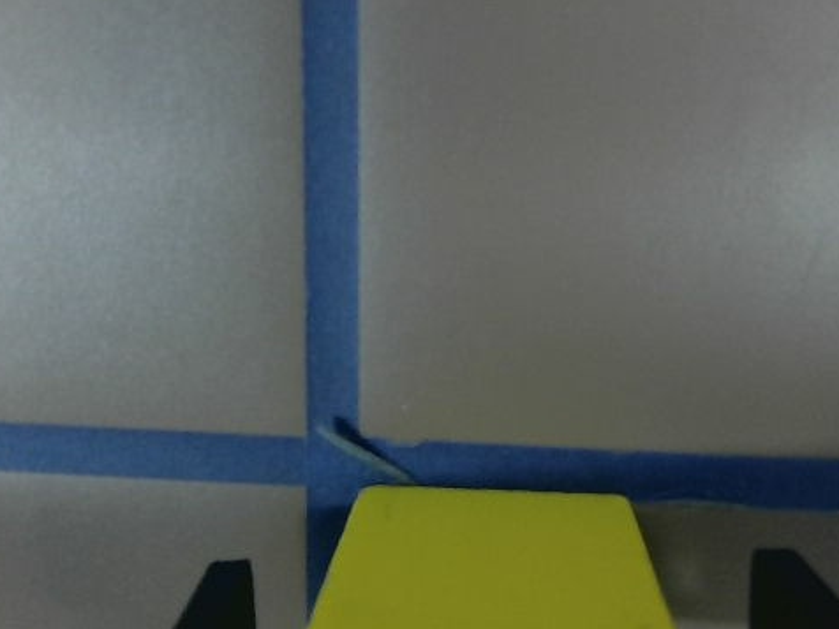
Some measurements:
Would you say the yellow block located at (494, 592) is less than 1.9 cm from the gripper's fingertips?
no
